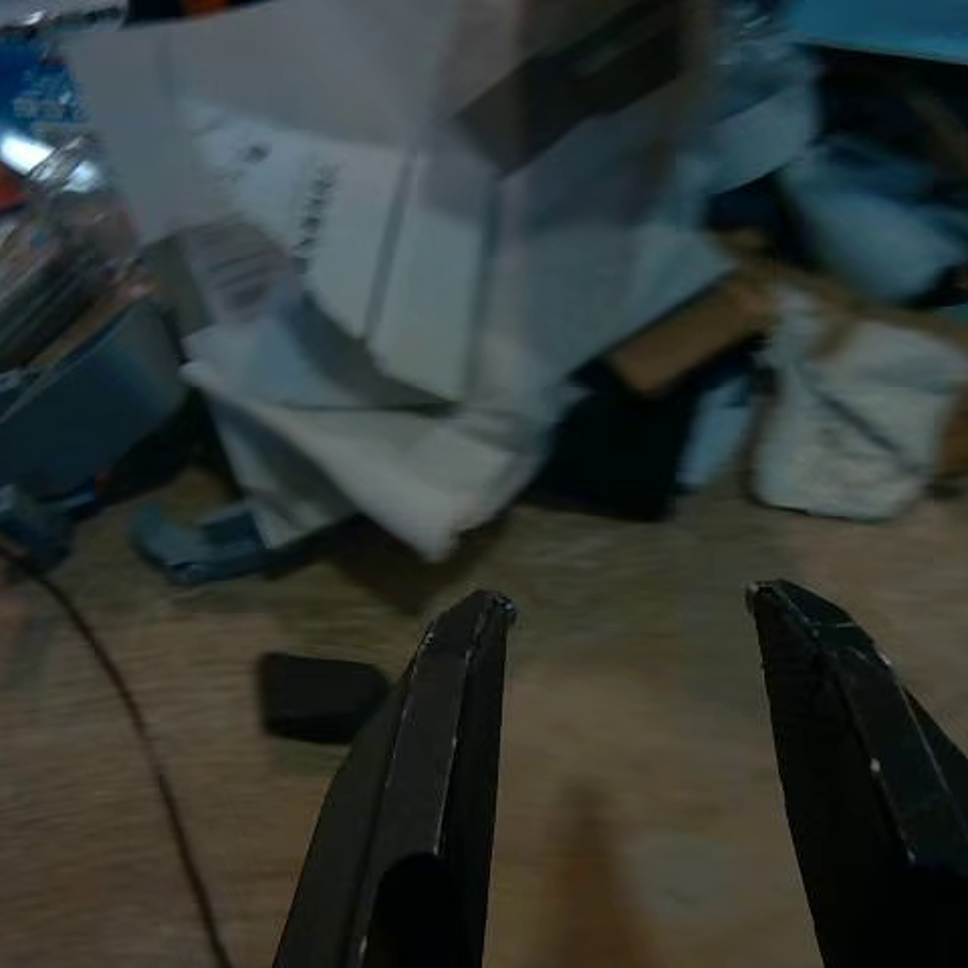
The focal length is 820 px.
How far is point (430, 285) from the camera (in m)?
0.234
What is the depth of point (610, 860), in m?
0.183
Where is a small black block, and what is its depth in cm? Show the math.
Location: (321, 690)
Endpoints: (314, 743), (325, 657)
Size in the image = √((325 - 314)² + (743 - 657)²) = 87 px
Real size ≈ 2.1 cm
Depth = focal length × real size / size in the image = 820 × 2.1 / 87 = 19.8 cm
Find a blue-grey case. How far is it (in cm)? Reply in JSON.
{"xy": [43, 416], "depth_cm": 23.9}
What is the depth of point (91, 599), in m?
0.245
